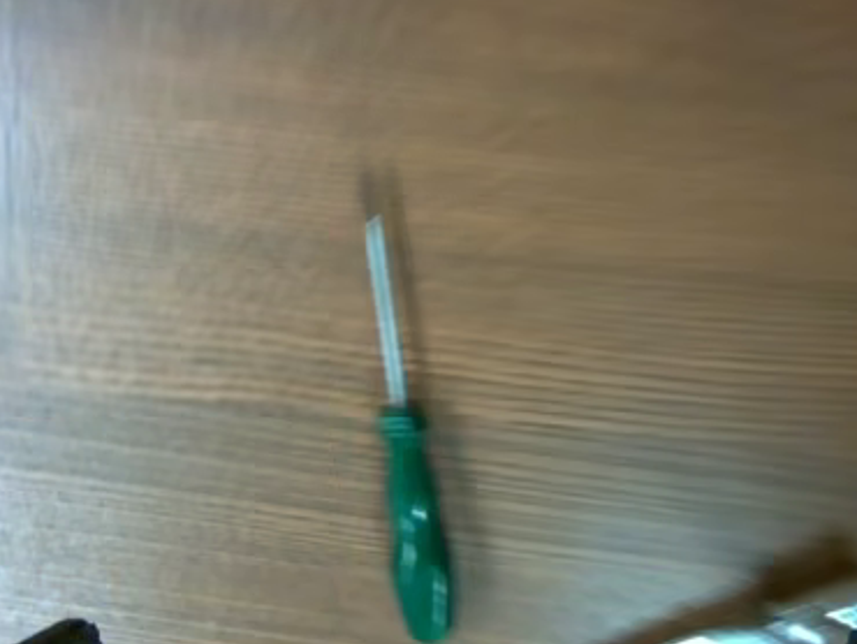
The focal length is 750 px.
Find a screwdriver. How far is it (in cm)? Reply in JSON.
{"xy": [418, 550], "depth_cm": 21.3}
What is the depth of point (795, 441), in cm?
22.2
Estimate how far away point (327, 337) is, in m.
0.212
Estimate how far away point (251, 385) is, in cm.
21.5
